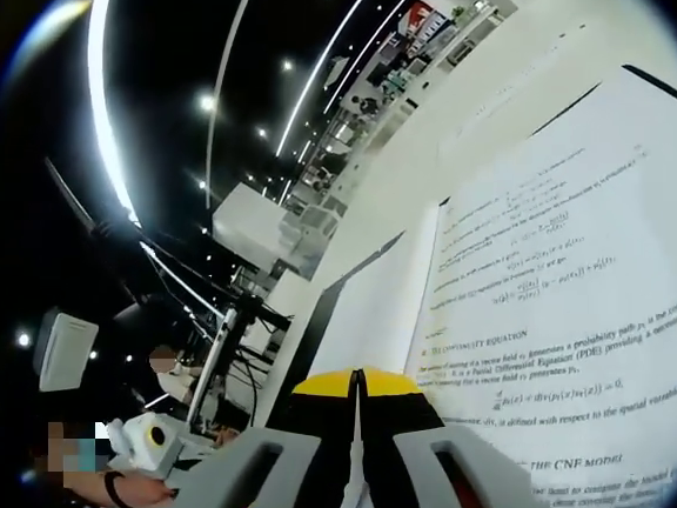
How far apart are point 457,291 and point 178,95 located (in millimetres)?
3373

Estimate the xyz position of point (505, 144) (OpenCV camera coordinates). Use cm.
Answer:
(13.1, -9.0, 15.1)

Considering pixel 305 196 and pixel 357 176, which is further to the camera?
pixel 305 196

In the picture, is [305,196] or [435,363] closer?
[435,363]

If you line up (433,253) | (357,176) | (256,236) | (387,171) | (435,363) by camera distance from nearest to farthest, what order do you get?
(435,363)
(433,253)
(387,171)
(357,176)
(256,236)

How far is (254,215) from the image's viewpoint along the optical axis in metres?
4.454

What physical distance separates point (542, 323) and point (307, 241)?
3.795m

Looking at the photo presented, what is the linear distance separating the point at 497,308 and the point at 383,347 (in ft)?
0.290

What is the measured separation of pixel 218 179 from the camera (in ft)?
13.550

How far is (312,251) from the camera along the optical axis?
3915 millimetres

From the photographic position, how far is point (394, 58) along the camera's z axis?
348.6 cm

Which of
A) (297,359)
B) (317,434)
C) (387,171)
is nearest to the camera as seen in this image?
(317,434)

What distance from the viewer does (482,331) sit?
0.286 ft

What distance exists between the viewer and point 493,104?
0.206 m

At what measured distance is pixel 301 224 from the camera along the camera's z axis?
3.602m

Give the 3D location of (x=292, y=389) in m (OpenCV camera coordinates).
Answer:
(-0.064, 0.179, 0.292)

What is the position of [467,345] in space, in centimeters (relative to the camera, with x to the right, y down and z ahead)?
(5.5, 3.9, 9.1)

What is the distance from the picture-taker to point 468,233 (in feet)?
0.439

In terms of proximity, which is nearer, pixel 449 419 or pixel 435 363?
pixel 449 419

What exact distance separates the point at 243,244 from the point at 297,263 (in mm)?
1122

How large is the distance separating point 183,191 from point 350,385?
425.1cm

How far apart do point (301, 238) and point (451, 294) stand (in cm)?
379.4

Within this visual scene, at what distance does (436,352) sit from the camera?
10.6 centimetres
